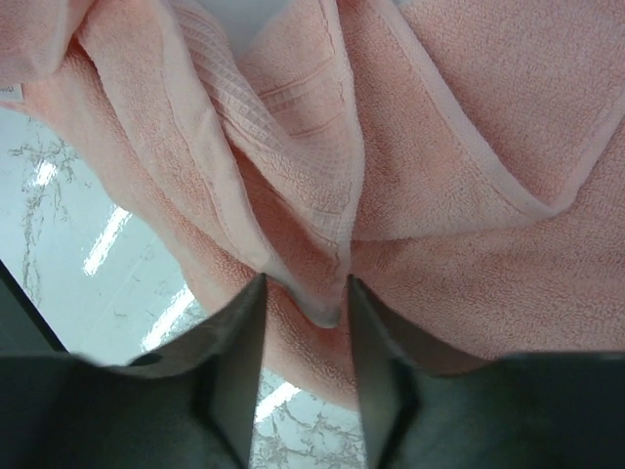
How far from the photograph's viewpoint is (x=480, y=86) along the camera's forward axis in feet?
0.495

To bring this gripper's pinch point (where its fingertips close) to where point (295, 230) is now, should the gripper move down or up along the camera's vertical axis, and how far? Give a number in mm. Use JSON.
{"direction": "up", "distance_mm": 23}

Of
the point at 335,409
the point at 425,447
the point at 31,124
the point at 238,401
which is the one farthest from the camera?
the point at 31,124

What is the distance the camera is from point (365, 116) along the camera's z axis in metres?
0.169

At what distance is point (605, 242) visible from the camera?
149 mm

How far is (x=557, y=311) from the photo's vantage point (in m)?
0.162

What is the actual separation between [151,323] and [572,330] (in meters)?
0.243

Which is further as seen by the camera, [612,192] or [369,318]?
[612,192]

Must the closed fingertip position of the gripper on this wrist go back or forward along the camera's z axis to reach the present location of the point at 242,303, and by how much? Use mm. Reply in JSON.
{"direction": "back", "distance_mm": 33}

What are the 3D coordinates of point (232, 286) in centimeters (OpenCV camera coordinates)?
(-3.3, 2.2, 16.1)

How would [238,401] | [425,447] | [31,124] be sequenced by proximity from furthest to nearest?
[31,124] > [238,401] > [425,447]

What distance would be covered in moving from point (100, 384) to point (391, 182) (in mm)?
148

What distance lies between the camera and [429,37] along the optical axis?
0.154 m

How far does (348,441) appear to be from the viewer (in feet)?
0.704

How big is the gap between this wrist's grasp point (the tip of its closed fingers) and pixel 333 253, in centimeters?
1.8

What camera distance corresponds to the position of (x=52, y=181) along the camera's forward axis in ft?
0.900

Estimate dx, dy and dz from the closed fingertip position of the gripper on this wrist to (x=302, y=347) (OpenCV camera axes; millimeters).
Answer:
(-1, 23, 1)

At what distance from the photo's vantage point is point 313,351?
15.1cm

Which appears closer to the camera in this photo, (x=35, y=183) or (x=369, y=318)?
(x=369, y=318)

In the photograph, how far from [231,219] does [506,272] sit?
0.393 feet

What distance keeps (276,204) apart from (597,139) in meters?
0.123

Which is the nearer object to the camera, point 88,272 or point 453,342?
point 453,342

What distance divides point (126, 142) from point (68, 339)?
21.2 cm

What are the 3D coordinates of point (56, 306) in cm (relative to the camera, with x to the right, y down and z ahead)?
(-20.5, 5.7, 30.4)

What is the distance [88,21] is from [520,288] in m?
0.229

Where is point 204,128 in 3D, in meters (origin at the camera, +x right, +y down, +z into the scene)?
(-0.040, -0.040, 0.142)

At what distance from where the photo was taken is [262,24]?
7.35 inches
